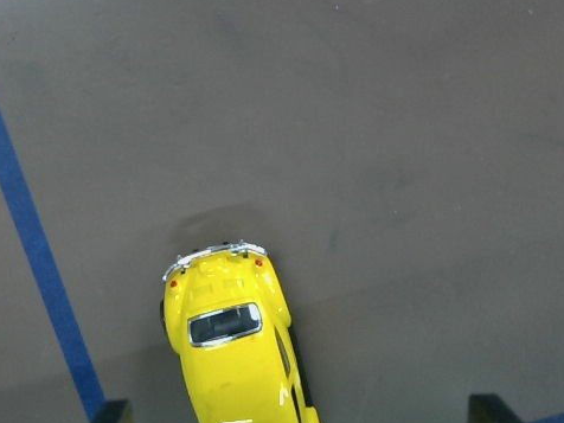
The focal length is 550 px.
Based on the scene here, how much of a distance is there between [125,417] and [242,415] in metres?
0.068

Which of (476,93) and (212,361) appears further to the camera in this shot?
(476,93)

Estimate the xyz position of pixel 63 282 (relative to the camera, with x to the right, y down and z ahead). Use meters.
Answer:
(-0.088, 0.029, 0.218)

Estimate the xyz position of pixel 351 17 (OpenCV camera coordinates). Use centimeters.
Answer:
(2.6, -7.2, 20.6)

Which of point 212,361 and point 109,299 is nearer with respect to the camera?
point 212,361

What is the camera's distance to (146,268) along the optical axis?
0.220 meters

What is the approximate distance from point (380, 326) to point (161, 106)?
0.126m

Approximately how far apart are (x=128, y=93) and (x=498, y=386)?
0.640ft

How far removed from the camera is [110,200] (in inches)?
8.39

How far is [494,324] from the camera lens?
23.4 centimetres

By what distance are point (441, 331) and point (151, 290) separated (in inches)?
4.77

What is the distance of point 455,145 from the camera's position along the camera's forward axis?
218 millimetres

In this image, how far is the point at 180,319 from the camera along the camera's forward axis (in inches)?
7.92

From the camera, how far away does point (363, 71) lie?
0.690 feet

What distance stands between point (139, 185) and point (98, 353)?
7.3cm

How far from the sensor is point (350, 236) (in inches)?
8.76

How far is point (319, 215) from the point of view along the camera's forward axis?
0.722ft

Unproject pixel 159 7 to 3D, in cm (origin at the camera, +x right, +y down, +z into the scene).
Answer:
(-4.5, -7.5, 20.1)

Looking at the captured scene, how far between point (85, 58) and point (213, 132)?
54mm

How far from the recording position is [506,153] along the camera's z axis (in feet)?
0.722
